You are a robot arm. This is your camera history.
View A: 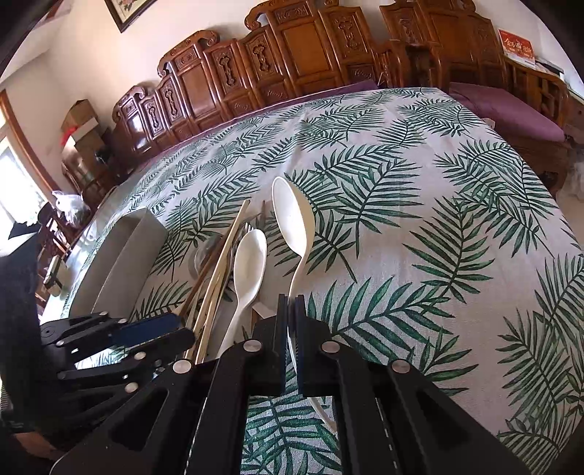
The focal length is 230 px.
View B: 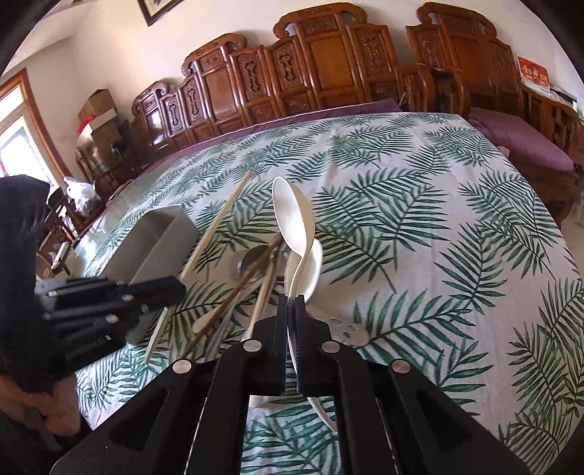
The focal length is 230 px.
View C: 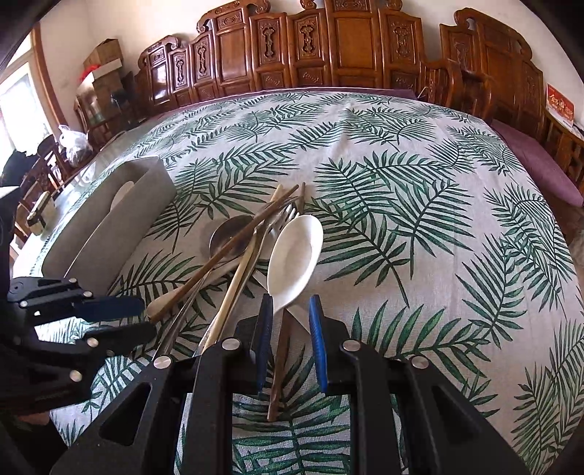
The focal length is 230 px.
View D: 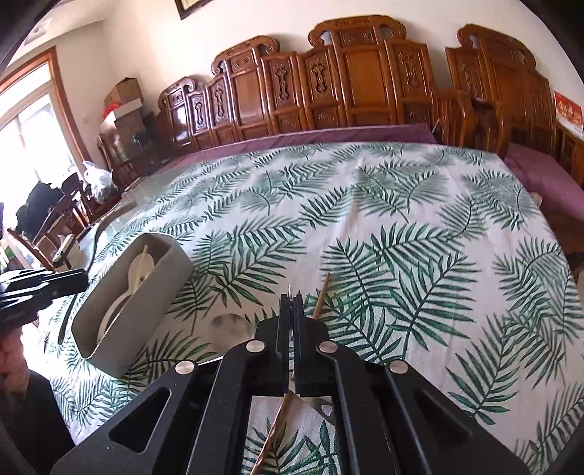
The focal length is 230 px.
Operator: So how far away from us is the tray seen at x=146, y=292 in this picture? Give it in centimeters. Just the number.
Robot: 21.6
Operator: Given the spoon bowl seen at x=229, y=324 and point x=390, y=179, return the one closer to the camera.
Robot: spoon bowl seen at x=229, y=324
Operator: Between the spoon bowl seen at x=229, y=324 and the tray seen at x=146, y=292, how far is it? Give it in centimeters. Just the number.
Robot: 10.8
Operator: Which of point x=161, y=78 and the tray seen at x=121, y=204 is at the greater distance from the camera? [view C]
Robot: point x=161, y=78
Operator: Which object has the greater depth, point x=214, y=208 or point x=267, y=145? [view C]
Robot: point x=267, y=145
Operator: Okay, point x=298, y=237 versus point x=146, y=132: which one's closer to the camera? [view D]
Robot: point x=298, y=237
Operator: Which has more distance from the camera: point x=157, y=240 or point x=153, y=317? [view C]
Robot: point x=157, y=240
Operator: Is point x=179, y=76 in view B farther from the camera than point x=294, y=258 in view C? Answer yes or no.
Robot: Yes.
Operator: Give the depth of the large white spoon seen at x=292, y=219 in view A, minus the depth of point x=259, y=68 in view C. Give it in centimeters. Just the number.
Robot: -79.4
